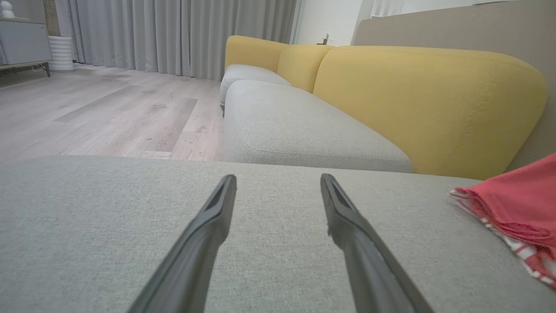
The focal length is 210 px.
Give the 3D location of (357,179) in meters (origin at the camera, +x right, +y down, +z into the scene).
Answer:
(0.141, 0.024, 0.374)

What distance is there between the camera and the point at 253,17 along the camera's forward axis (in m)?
3.039

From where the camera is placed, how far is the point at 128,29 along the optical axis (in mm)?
2758

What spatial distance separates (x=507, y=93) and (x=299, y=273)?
28.72 inches

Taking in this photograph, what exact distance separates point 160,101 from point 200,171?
1843 mm

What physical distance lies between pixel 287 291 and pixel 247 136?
452mm

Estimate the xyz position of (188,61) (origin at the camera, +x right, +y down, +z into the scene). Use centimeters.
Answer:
(-131.5, -155.3, 311.1)

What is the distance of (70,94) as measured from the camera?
160.5cm

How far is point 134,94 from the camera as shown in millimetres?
1895

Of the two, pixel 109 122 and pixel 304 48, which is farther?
pixel 304 48

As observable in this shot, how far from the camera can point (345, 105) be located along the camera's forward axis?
3.713 feet

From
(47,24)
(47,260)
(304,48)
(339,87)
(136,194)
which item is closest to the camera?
(47,260)

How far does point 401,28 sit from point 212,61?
2751 mm

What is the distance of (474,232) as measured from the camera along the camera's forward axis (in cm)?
27.0

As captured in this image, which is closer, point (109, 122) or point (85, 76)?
point (109, 122)

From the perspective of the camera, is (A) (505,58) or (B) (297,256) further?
(A) (505,58)

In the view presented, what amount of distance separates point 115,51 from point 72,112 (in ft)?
7.090

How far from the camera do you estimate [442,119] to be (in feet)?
2.027

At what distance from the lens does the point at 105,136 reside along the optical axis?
111.6 cm

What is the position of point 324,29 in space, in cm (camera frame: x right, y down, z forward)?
(47.8, -138.6, 212.5)

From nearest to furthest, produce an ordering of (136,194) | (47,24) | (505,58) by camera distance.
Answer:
(136,194), (505,58), (47,24)

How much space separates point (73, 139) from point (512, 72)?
1.720 m

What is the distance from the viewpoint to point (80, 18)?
256.2 centimetres
